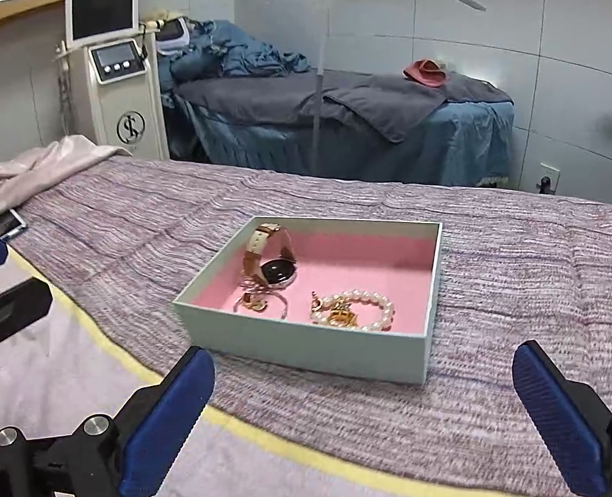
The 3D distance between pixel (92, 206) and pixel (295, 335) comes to 0.492 m.
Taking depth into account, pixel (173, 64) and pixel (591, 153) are 2.016 m apart.
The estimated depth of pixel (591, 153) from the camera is 1.011 m.
